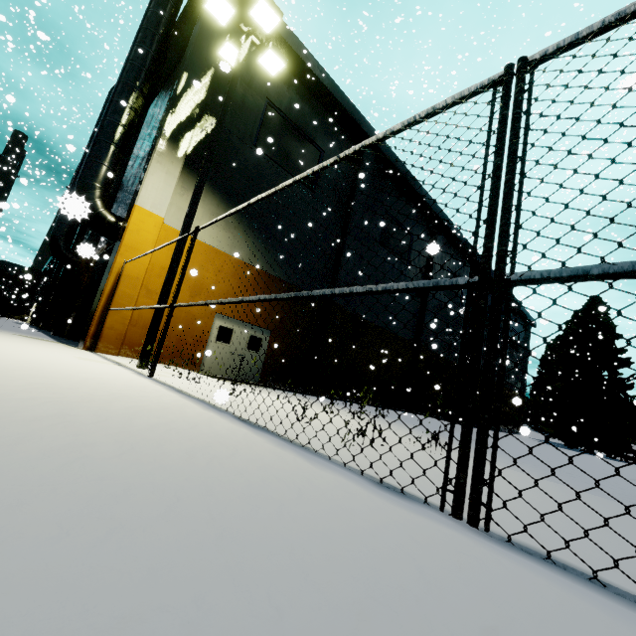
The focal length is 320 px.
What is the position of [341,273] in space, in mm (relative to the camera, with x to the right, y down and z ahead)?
(1300, -2462, 17703)

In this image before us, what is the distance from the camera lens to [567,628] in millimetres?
944

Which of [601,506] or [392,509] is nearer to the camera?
[392,509]

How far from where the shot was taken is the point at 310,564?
100cm

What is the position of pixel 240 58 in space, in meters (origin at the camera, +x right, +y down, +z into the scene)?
(-2.16, -7.30, 8.93)

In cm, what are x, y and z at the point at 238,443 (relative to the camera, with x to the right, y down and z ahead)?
(-56, 90, 227)

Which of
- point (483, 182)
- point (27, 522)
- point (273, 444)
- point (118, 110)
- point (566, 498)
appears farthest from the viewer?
point (118, 110)

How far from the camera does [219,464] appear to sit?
1.74 meters

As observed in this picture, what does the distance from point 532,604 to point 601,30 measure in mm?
2965

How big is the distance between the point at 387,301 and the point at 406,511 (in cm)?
2060

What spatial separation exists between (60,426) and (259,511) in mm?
1323

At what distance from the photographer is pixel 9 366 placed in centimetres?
352

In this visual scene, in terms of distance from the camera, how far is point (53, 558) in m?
0.76

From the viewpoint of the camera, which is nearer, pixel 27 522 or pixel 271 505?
pixel 27 522

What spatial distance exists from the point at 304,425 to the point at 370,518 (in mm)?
2483

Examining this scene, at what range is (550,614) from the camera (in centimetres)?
99

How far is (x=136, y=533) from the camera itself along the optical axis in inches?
37.9

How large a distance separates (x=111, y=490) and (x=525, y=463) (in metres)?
7.74

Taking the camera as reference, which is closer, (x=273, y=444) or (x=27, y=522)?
(x=27, y=522)

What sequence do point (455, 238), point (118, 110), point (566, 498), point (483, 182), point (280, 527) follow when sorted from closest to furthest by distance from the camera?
1. point (280, 527)
2. point (483, 182)
3. point (566, 498)
4. point (118, 110)
5. point (455, 238)

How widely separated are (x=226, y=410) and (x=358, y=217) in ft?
55.6

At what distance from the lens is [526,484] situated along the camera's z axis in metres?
3.23

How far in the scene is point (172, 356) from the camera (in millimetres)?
11938
